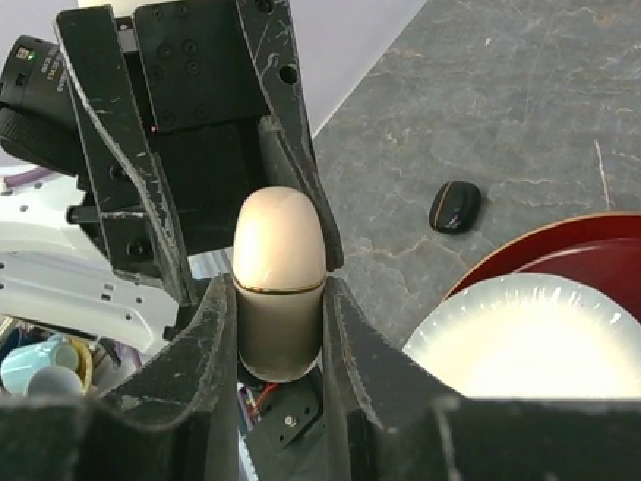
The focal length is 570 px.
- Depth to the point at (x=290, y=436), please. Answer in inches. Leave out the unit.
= 22.4
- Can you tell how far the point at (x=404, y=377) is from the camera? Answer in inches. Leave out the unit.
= 3.3
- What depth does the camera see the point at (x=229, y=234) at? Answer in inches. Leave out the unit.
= 9.2
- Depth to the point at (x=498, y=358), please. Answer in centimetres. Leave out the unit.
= 44.7
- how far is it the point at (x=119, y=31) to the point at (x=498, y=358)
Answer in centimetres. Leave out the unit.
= 36.0
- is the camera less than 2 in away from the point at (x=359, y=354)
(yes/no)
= No.
